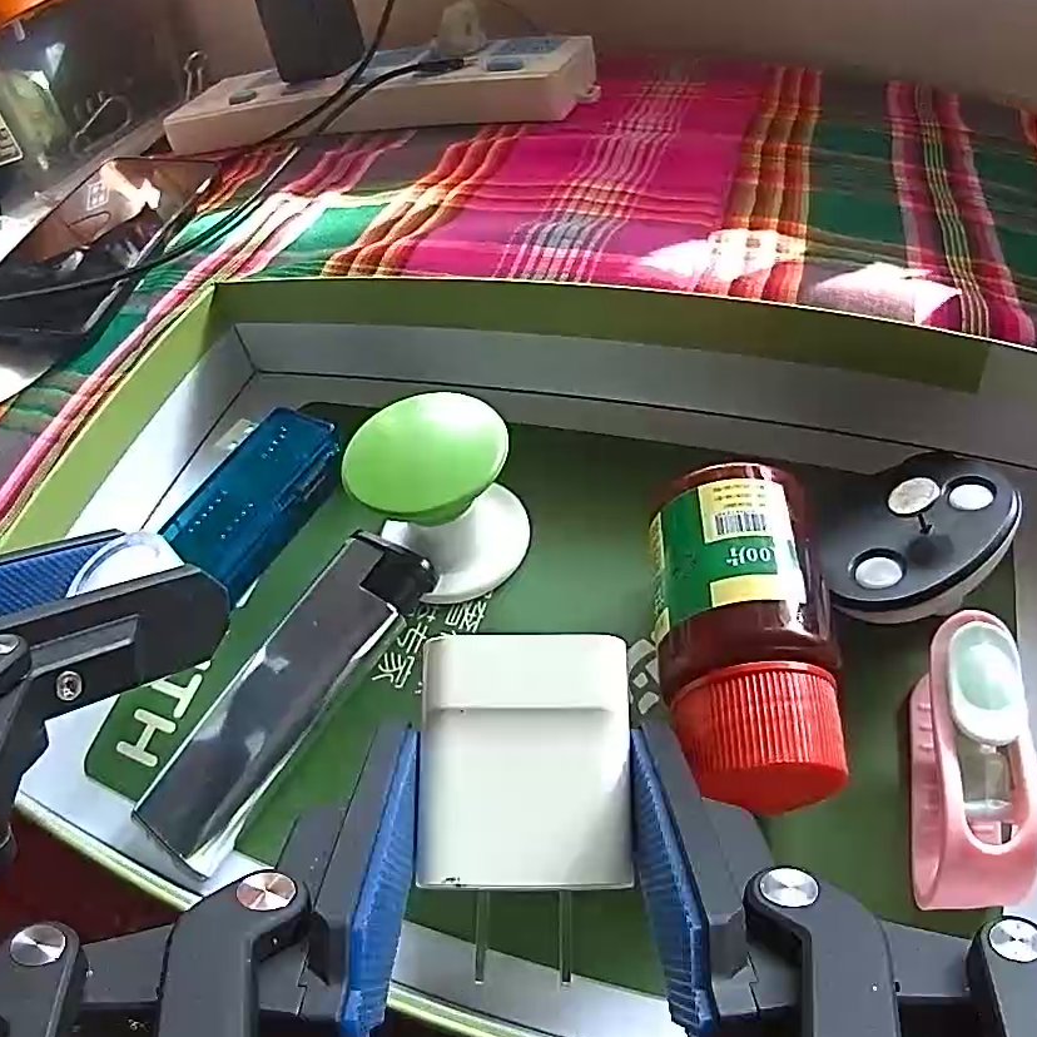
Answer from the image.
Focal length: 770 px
the red-capped bottle measured width = 1 in
camera-to-red-capped bottle distance = 5 in
